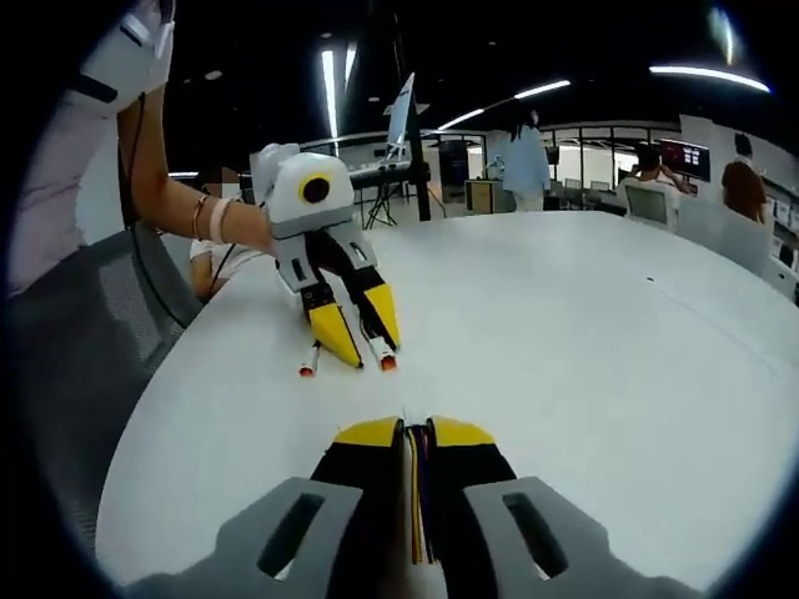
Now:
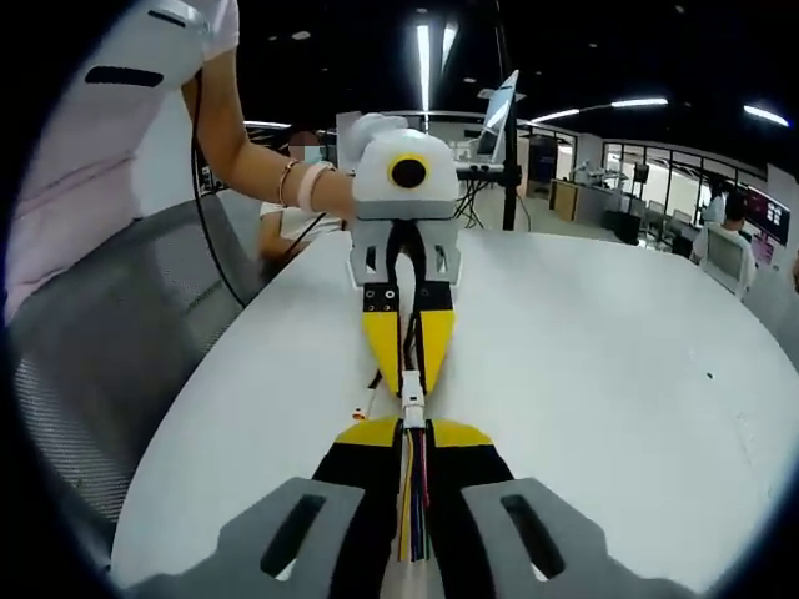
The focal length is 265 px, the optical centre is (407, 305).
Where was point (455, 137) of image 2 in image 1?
[365, 160]
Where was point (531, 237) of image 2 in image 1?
[449, 222]
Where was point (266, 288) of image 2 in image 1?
[205, 308]
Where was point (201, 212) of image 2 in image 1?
[136, 240]
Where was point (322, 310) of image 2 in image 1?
[260, 312]
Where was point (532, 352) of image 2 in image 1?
[466, 298]
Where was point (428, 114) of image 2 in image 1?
[337, 140]
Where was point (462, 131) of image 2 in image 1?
[372, 152]
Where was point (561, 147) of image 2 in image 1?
[470, 149]
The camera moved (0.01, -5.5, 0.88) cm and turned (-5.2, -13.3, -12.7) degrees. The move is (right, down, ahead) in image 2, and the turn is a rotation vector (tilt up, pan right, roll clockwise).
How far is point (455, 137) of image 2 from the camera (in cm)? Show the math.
In image 1: (365, 160)
Lens distortion: too large to triangulate
Depth ~ 505.4 cm
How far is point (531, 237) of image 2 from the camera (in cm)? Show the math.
In image 1: (449, 222)
Lens distortion: too large to triangulate
Depth ~ 55.0 cm
